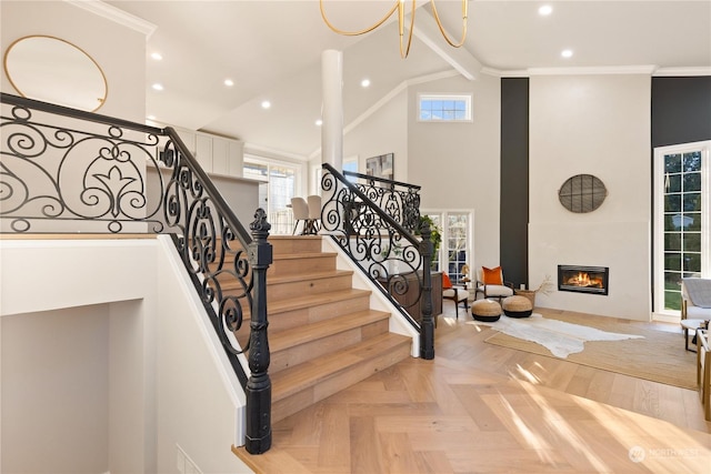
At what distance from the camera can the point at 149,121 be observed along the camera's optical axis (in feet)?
21.3

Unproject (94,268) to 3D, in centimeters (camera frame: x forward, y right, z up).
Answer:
(202, -160, -19)

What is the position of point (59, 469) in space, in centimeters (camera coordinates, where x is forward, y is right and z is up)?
(272, -247, -193)

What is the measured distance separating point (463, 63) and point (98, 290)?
7182 mm

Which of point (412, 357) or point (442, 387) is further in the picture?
point (412, 357)

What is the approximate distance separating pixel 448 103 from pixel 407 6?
4.08m

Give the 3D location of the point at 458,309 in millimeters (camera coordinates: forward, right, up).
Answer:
(6379, 2003, -1408)

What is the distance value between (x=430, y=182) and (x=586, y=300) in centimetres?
396

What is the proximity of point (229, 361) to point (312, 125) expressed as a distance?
7.57 metres

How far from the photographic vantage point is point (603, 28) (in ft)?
17.7

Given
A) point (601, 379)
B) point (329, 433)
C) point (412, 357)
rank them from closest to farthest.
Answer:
point (329, 433) → point (412, 357) → point (601, 379)

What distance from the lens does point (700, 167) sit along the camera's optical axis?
571 cm

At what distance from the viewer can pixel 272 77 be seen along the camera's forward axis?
479 centimetres

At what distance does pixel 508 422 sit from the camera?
1877 mm

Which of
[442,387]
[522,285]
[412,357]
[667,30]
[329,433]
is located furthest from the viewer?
[522,285]

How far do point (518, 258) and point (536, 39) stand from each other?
4.29m

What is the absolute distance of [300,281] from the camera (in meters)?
2.79

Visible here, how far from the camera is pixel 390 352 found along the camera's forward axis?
2613 millimetres

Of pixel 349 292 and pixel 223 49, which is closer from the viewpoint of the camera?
pixel 349 292

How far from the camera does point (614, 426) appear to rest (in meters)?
1.83

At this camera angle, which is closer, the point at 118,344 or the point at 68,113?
the point at 68,113

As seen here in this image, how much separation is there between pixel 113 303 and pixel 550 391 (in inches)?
131

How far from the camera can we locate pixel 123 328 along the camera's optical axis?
7.89 feet
